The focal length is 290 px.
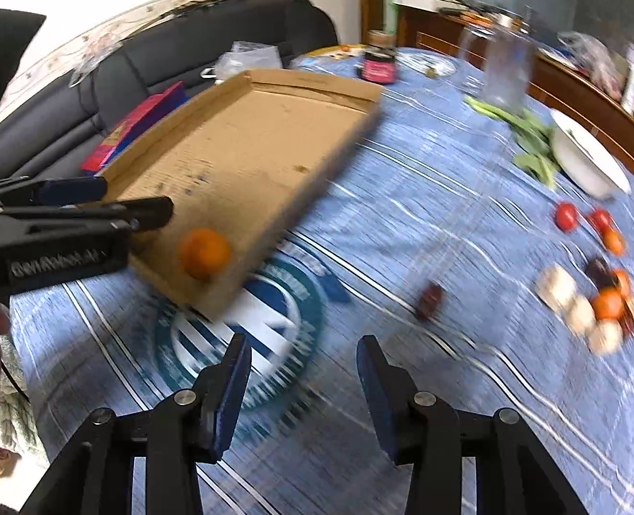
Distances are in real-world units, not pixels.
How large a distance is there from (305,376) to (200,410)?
0.097 metres

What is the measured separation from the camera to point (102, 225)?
0.084 metres

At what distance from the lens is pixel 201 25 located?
0.783 meters

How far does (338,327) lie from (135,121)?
74.7cm

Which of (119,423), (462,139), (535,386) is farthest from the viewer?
(462,139)

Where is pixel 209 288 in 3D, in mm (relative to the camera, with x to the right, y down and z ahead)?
(-61, 18, 159)

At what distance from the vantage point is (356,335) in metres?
0.173

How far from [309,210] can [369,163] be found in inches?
3.53

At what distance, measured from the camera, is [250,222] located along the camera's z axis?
225 millimetres

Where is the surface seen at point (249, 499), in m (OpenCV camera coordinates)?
(-0.035, 0.132, 0.116)

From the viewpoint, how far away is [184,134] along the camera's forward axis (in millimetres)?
308

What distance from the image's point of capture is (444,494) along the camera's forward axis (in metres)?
0.041

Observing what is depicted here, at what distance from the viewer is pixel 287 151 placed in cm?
27.7

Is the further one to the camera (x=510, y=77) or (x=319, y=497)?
(x=510, y=77)

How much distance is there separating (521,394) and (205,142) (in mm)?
376

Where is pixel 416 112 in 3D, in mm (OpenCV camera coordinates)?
(135, -194, 342)

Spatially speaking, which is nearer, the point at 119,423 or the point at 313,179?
the point at 119,423

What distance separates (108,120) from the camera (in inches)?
30.06

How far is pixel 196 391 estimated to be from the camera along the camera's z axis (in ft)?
0.249

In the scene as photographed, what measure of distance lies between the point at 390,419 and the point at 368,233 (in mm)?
162

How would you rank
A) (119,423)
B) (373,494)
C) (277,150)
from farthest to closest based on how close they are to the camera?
1. (277,150)
2. (373,494)
3. (119,423)

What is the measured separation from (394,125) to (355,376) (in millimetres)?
273

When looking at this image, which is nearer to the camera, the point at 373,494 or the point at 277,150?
the point at 373,494
